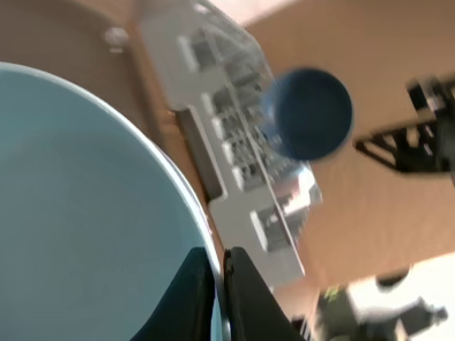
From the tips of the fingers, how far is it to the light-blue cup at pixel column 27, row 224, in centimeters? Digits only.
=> 6.8
